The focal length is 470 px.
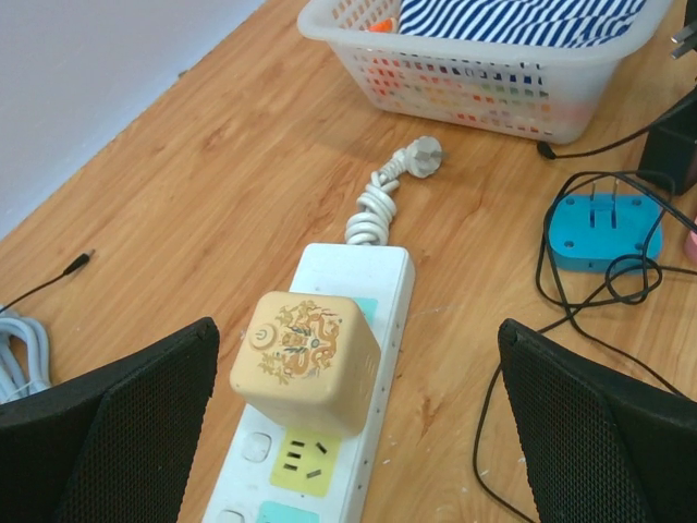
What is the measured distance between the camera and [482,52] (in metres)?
0.293

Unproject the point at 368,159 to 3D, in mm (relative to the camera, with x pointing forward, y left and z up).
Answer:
(423, -18, 91)

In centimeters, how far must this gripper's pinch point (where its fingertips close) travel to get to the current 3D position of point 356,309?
8.0

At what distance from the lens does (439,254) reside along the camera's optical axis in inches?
13.42

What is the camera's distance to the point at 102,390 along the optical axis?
0.088 m

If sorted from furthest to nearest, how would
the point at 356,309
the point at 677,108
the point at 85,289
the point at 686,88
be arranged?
the point at 85,289 → the point at 686,88 → the point at 677,108 → the point at 356,309

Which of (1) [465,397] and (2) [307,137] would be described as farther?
(2) [307,137]

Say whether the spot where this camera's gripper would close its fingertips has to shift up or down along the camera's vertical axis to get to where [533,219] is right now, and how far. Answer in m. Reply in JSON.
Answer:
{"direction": "up", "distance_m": 0.050}

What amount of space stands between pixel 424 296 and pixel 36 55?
503 mm

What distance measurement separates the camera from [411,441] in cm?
27.0

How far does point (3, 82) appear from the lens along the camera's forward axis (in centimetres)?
50.3

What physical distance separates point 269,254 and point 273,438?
0.167 m

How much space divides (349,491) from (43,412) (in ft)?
0.633

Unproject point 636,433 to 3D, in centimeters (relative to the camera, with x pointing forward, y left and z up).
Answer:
(7.2, -4.6, -2.7)

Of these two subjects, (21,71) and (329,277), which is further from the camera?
(21,71)

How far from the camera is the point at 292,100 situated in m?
0.514

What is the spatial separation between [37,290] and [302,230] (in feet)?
0.881

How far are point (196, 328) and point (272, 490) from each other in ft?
0.503

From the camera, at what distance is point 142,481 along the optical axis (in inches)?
3.87

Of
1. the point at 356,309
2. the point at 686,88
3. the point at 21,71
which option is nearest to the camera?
the point at 356,309

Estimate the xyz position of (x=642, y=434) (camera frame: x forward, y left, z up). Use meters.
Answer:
(0.071, -0.046, -0.027)

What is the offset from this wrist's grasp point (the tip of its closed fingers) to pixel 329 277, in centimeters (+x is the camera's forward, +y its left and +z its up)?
(16.9, 1.5, 0.9)

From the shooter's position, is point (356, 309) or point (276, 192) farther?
point (276, 192)

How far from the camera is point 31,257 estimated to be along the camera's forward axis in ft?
1.591

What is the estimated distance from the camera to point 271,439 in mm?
263

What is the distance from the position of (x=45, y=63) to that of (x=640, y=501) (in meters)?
0.647

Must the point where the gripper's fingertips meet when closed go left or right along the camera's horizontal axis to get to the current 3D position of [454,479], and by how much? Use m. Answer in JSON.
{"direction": "right", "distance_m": 0.055}
